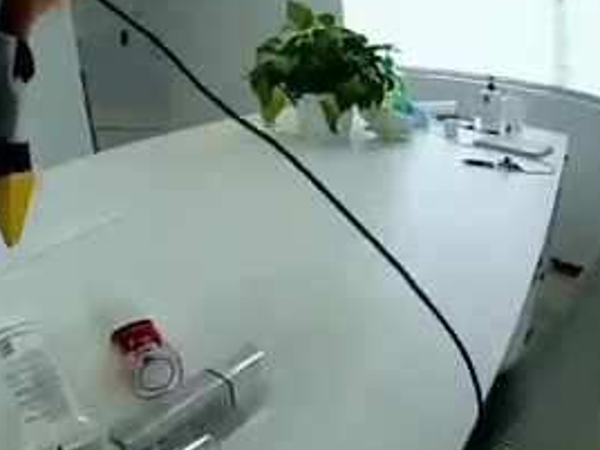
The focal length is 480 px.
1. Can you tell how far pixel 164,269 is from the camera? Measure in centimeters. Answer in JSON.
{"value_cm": 51.3}
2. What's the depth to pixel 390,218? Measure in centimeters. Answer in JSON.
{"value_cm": 66.5}
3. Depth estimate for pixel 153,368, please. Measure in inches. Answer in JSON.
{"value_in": 12.7}
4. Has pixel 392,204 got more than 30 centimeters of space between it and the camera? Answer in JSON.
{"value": true}
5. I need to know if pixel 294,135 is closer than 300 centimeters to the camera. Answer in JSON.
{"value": true}
